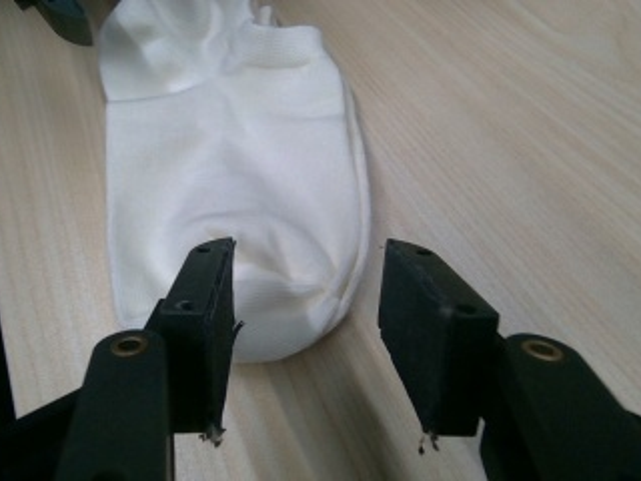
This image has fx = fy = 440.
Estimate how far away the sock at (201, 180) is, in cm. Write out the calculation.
Physical size ≈ 8.8 cm
Opposite edges: (107, 186), (367, 171)
Size in the image = √((367 - 107)² + (186 - 171)²) = 260 px
Depth = focal length · physical size / size in the image = 440 · 8.8 / 260 = 14.9 cm
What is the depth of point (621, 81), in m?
0.152
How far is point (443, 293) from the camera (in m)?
0.071
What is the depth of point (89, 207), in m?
0.160
